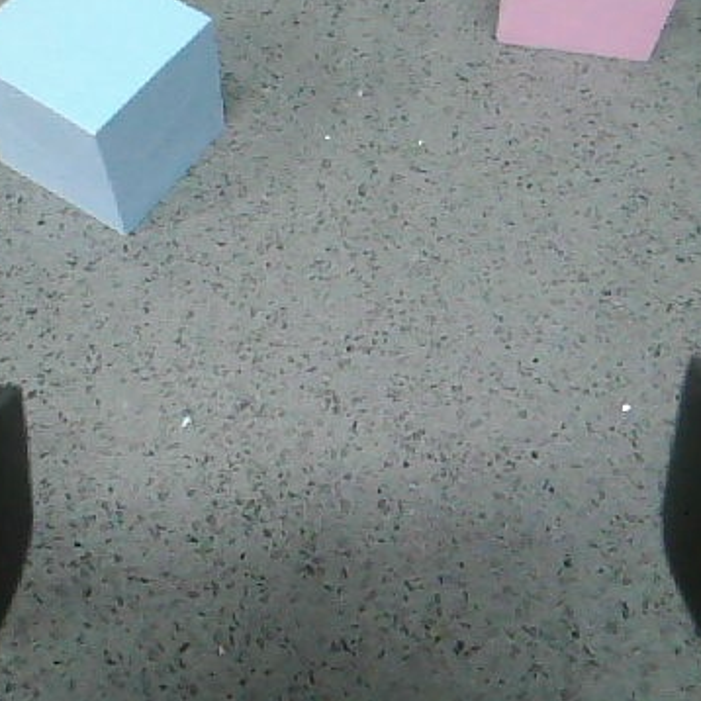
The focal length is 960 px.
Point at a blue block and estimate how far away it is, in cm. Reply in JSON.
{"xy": [93, 73], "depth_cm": 30.3}
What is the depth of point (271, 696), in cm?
26.5
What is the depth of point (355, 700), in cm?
26.6
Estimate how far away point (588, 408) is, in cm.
31.3
